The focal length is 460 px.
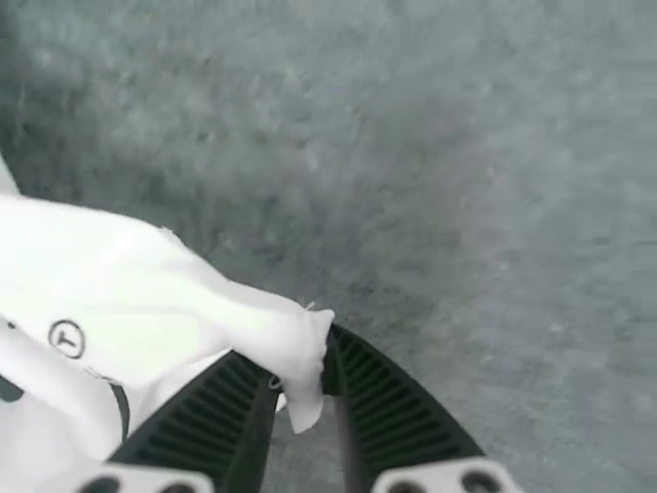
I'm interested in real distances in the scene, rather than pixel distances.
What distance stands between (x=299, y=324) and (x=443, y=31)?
18.7 cm

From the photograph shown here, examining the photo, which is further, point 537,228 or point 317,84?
point 537,228

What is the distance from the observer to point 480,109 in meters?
0.249

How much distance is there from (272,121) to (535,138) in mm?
155

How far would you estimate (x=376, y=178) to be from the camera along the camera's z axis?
0.226 m

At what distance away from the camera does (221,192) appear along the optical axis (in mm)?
196

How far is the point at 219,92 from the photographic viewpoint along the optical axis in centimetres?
19.4

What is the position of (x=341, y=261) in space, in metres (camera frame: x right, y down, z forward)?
(0.001, 0.007, 0.221)

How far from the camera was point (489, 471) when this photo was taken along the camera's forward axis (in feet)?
0.247

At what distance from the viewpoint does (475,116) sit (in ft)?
0.815

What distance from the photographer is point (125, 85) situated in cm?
18.0

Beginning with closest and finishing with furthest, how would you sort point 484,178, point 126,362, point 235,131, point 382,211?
point 126,362 → point 235,131 → point 382,211 → point 484,178

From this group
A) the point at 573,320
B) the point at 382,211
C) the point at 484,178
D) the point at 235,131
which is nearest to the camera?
the point at 235,131

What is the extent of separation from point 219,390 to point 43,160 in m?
0.126

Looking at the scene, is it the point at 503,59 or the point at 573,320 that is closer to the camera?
the point at 503,59

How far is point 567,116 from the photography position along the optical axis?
275 millimetres

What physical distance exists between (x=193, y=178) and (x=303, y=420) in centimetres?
11.0

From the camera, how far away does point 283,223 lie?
0.208 m

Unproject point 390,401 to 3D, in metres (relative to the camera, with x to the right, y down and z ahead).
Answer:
(0.011, 0.032, 0.096)

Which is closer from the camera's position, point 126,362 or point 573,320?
point 126,362

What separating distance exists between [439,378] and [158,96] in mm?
191

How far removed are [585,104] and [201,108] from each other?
0.225 meters

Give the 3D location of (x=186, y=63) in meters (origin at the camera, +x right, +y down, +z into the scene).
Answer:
(-0.062, -0.074, 0.188)
